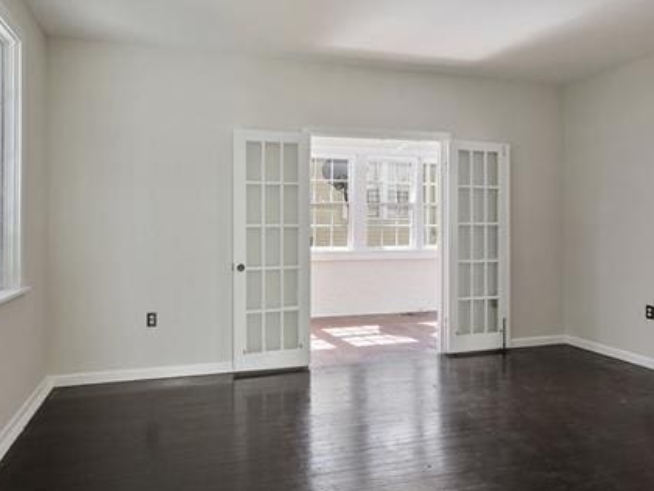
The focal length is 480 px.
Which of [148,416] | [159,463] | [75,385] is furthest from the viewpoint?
[75,385]

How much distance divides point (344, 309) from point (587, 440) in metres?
4.14

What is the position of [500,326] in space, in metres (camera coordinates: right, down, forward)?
(1.72, 0.80, 4.93)

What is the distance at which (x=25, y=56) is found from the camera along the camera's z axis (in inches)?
120

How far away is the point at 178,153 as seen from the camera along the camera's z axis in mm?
3942

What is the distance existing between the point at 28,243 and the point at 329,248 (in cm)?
420

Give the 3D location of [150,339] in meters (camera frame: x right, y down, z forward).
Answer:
(-1.45, 0.76, 3.94)

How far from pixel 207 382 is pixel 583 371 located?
10.3 feet

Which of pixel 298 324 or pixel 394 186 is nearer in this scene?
pixel 298 324

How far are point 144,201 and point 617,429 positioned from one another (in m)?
3.67

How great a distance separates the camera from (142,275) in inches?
153

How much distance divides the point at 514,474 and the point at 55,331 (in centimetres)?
331

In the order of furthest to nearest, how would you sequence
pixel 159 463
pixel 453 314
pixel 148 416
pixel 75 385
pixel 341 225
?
pixel 341 225 > pixel 453 314 > pixel 75 385 > pixel 148 416 > pixel 159 463

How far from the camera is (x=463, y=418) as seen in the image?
323cm

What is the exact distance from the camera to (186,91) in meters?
3.95

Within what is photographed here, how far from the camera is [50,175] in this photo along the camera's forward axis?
3.65m

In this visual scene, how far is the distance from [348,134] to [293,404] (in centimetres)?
237

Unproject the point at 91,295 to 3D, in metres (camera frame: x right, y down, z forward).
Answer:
(-1.87, 0.39, 3.78)

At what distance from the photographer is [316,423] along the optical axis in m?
3.12

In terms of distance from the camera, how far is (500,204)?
4907mm

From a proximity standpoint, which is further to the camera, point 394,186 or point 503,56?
point 394,186

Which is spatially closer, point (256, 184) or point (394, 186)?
point (256, 184)

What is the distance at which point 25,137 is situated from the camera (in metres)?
3.08
